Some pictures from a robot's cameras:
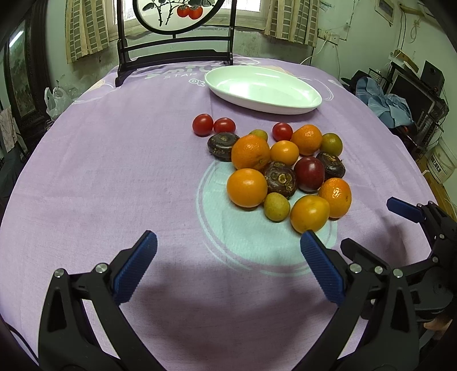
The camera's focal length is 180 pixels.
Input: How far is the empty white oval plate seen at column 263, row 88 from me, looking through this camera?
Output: Maybe 360 mm.
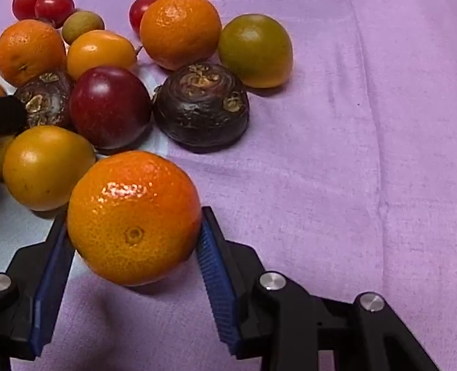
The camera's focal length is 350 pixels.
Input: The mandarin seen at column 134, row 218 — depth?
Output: The camera is 95 mm from the mandarin seen at column 134, row 218.
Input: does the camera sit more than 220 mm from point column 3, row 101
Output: no
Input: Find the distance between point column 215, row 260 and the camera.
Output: Around 94 mm.
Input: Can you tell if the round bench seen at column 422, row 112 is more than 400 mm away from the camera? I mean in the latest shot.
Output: no
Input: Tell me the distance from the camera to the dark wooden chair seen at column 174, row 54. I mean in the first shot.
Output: It's roughly 416 mm from the lens.
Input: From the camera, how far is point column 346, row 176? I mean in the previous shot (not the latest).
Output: Somewhere near 212 mm.
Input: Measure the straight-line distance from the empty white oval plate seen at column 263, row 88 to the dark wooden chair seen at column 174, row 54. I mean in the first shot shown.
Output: My estimate is 305 mm.
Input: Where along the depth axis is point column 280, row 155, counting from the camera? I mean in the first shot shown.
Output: Close to 196 mm.
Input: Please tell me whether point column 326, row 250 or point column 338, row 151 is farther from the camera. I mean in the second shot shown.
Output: It would be point column 338, row 151.
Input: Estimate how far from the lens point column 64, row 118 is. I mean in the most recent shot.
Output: 151 mm or so.
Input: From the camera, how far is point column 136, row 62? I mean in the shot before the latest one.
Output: Estimated at 403 mm.
